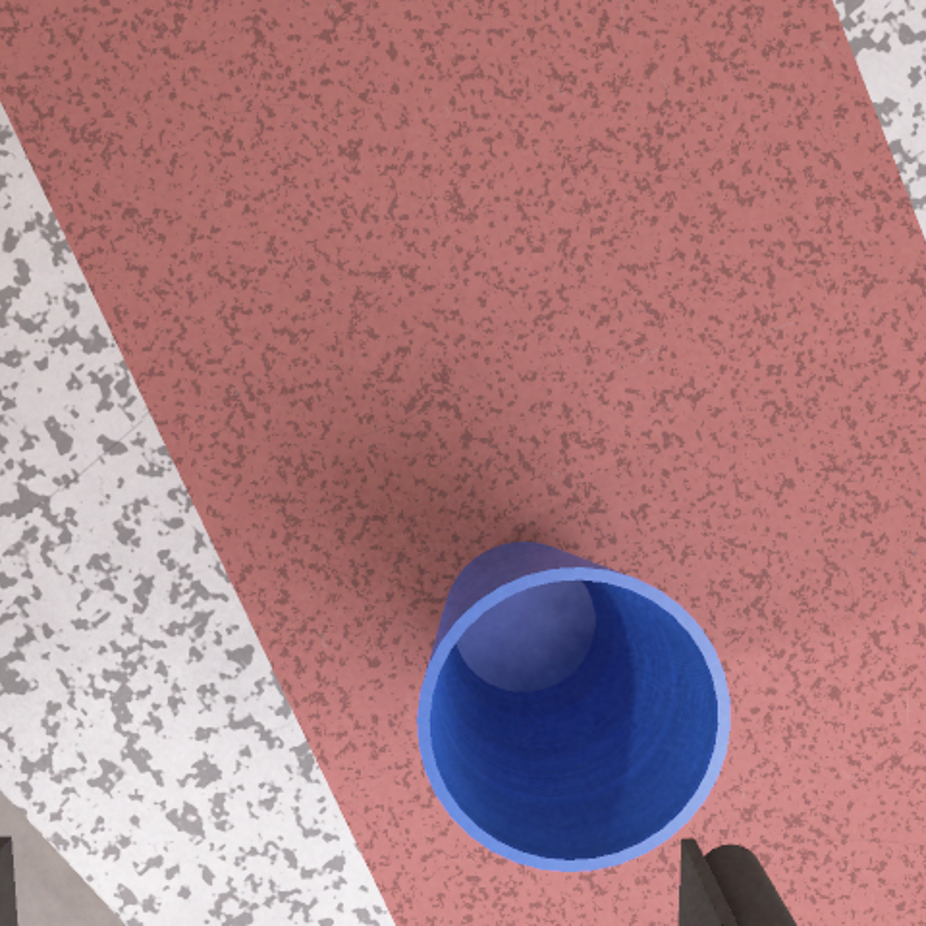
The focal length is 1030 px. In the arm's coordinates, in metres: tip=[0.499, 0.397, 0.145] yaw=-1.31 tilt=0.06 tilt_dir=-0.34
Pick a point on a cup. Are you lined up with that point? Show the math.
Cup: at (570, 710)
Spot straight below the gripper: (373, 563)
Gap right in the image: about 0.061 m
Gap up in the image: about -0.042 m
Image right, in the arm's axes = (cos(yaw), sin(yaw)) = (cos(-1.31), sin(-1.31)) = (0.258, -0.966)
Image up, in the arm's axes = (-sin(yaw), cos(yaw)) = (0.966, 0.258)
Move = gap right * image right + gap up * image up = 0.061 * (0.258, -0.966) + (-0.042) * (0.966, 0.258) = (-0.025, -0.070) m
Target = tip + move = (0.499, 0.397) + (-0.025, -0.070) = (0.474, 0.327) m
Length of the move = sqrt((-0.025)^2 + (-0.070)^2) = 0.074 m
Lined up (within 0.02 m)? 0.074 >= 0.02, so no
